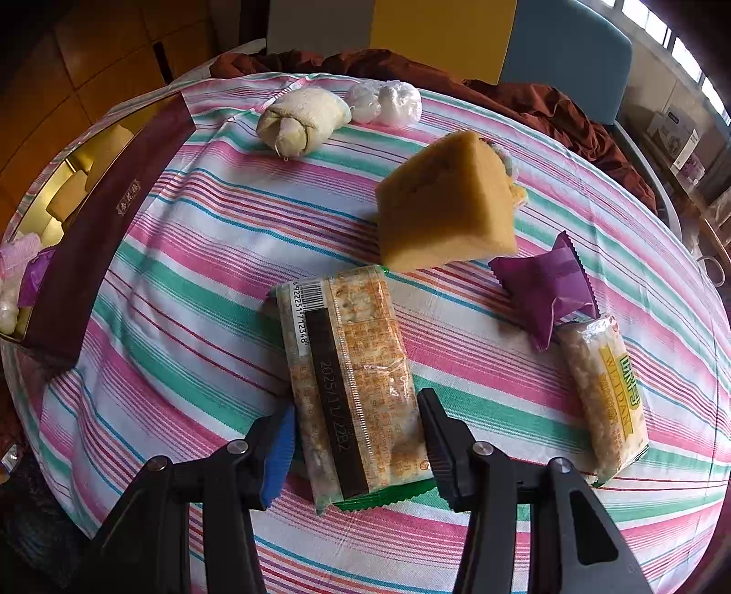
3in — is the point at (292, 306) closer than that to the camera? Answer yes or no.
no
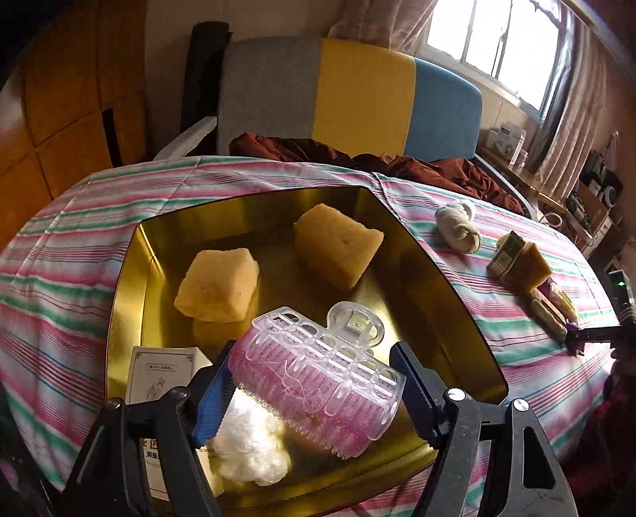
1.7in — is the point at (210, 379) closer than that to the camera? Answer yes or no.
no
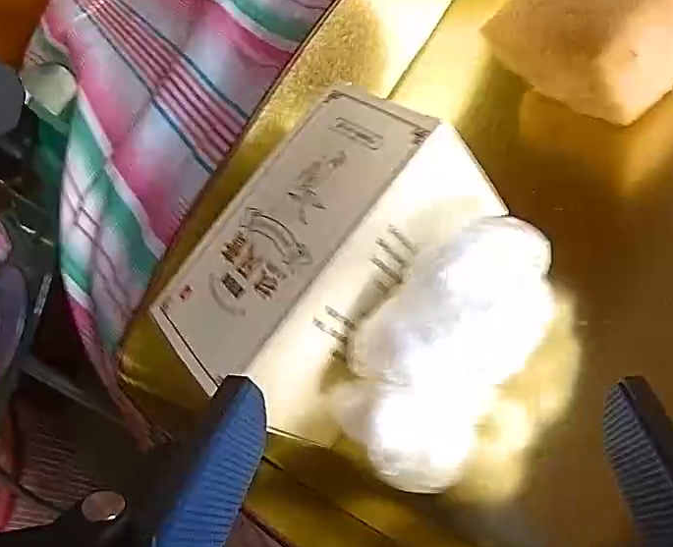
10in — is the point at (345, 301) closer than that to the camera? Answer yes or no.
yes
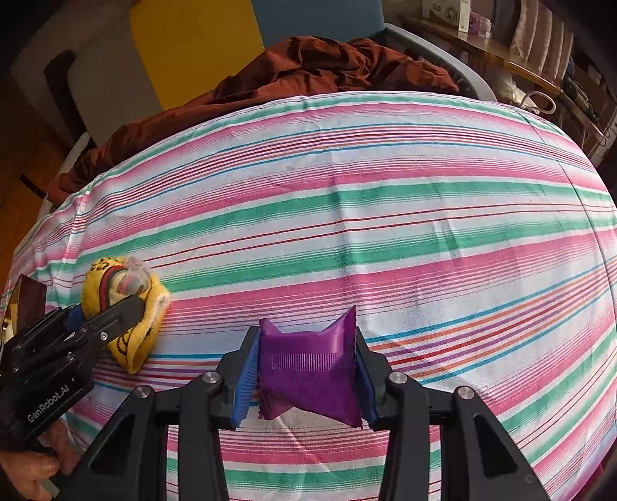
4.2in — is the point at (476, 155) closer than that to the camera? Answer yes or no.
no
